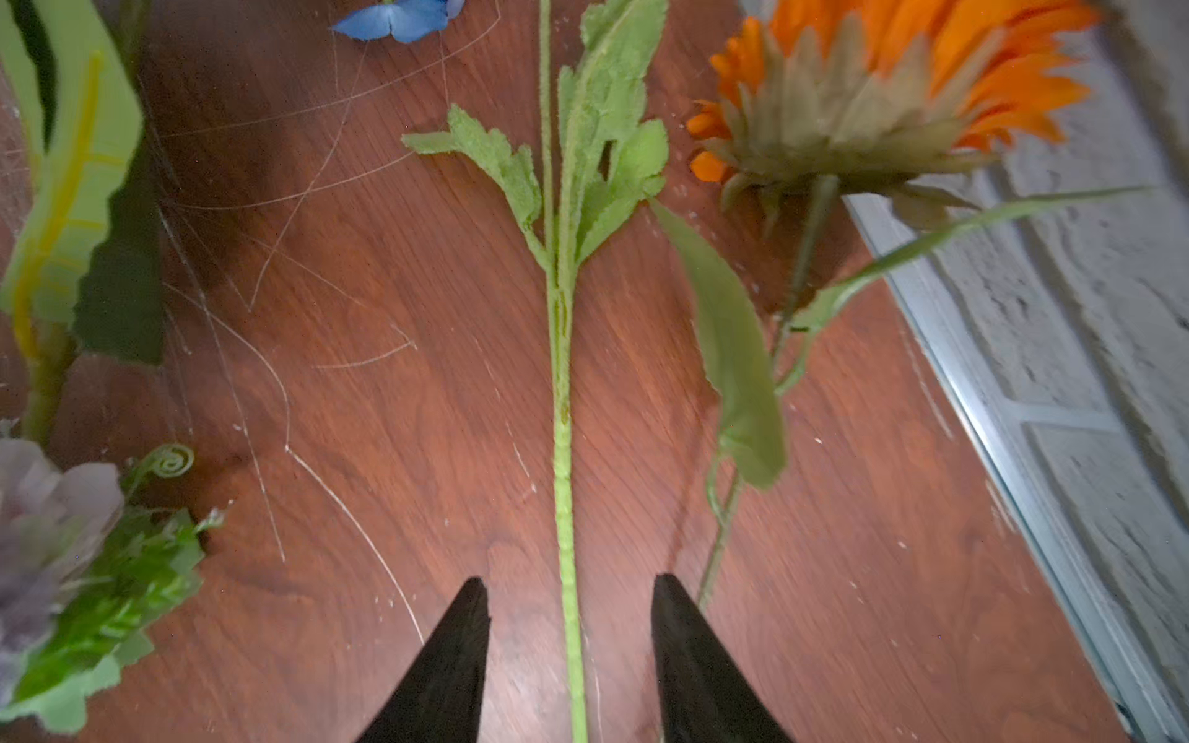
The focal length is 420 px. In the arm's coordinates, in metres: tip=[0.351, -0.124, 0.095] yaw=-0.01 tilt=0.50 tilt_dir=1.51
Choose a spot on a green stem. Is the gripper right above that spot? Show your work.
Green stem: pixel (563, 449)
Where the gripper would land: (573, 500)
Gap right in the image ≈ -0.004 m
Gap up in the image ≈ 0.020 m
Image right, in the arm's axes = (cos(yaw), sin(yaw)) = (cos(-0.01), sin(-0.01)) = (1.000, -0.010)
Image up, in the arm's axes = (-sin(yaw), cos(yaw)) = (0.010, 1.000)
Move = gap right × image right + gap up × image up = -0.004 × (1.000, -0.010) + 0.020 × (0.010, 1.000) = (-0.004, 0.020) m
New position = tip + move = (0.351, -0.124) + (-0.004, 0.020) = (0.347, -0.104) m
Length of the move = √((-0.004)² + 0.020²) = 0.02040 m
Lined up (within 0.02 m)? 0.02040 ≥ 0.02, so no
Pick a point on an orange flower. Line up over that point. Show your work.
Orange flower: pixel (901, 96)
Where the gripper would land: (573, 500)
Gap right in the image ≈ 0.086 m
Gap up in the image ≈ 0.118 m
Image right, in the arm's axes = (cos(yaw), sin(yaw)) = (cos(-0.01), sin(-0.01)) = (1.000, -0.010)
Image up, in the arm's axes = (-sin(yaw), cos(yaw)) = (0.010, 1.000)
Move = gap right × image right + gap up × image up = 0.086 × (1.000, -0.010) + 0.118 × (0.010, 1.000) = (0.087, 0.117) m
New position = tip + move = (0.351, -0.124) + (0.087, 0.117) = (0.438, -0.007) m
Length of the move = √(0.087² + 0.117²) = 0.146 m
Lined up before moving (within 0.02 m)? 0.146 ≥ 0.02, so no
